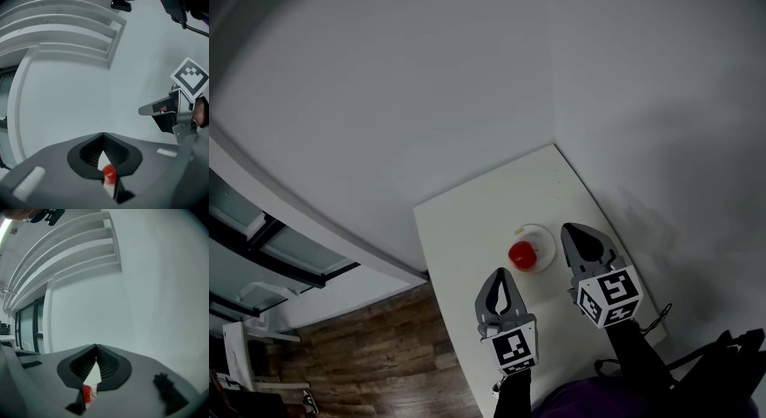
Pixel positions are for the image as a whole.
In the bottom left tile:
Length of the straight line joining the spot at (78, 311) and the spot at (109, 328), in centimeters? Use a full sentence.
The distance of the spot at (78, 311) from the spot at (109, 328) is about 32.9cm.

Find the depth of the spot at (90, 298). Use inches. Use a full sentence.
The z-distance from the camera to the spot at (90, 298) is 22.7in.

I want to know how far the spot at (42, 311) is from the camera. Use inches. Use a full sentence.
In this image, the depth of the spot at (42, 311) is roughly 37.6in.

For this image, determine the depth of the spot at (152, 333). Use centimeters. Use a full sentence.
The spot at (152, 333) sits 25.6cm from the camera.

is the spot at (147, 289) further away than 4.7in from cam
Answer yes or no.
yes

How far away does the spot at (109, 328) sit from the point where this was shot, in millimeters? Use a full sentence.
The camera sees the spot at (109, 328) at a depth of 521mm.

